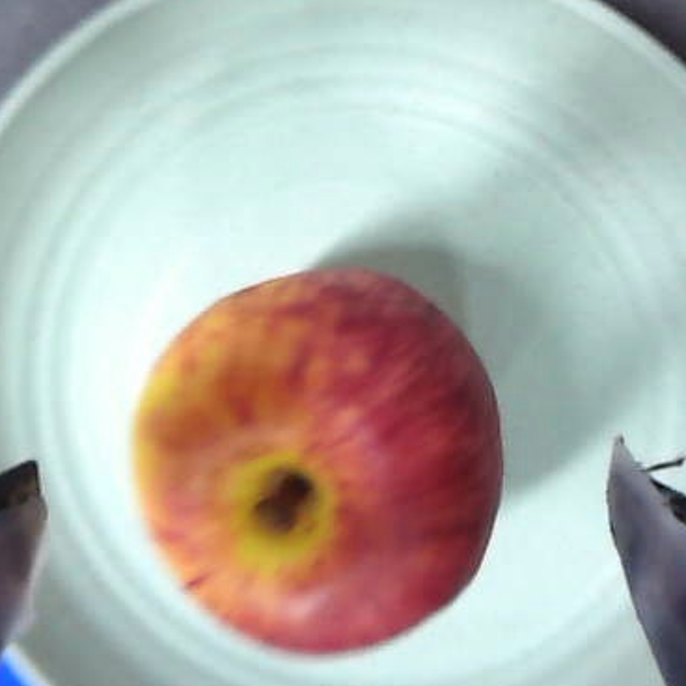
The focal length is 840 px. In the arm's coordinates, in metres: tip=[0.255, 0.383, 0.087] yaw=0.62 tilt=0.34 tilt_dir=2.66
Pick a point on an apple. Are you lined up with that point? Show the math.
Apple: pixel (314, 483)
Going straight down, the gripper lands at: (332, 485)
Error right in the image: about -0.003 m
Error up in the image: about 0.000 m
Image right, in the arm's axes = (cos(yaw), sin(yaw)) = (cos(0.62), sin(0.62)) = (0.814, 0.581)
Image up, in the arm's axes = (-sin(yaw), cos(yaw)) = (-0.581, 0.814)
Move = error right * image right + error up * image up = -0.003 * (0.814, 0.581) + 0.000 * (-0.581, 0.814) = (-0.002, -0.002) m
New position = tip + move = (0.255, 0.383) + (-0.002, -0.002) = (0.253, 0.381) m
Distance to move = sqrt((-0.002)^2 + (-0.002)^2) = 0.003 m
Lined up (within 0.02 m)? 0.003 < 0.02, so yes
